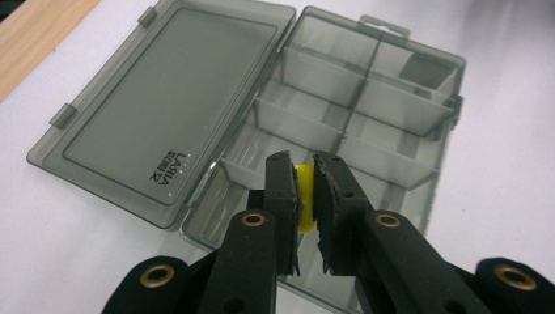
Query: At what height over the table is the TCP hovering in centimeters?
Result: I'd estimate 9.9 centimeters.
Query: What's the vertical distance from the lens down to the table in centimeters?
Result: The camera is at 20.7 centimeters.
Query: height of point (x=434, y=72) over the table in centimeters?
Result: It's 3.1 centimeters up.
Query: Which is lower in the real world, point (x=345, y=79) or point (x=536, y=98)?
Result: It's point (x=536, y=98).
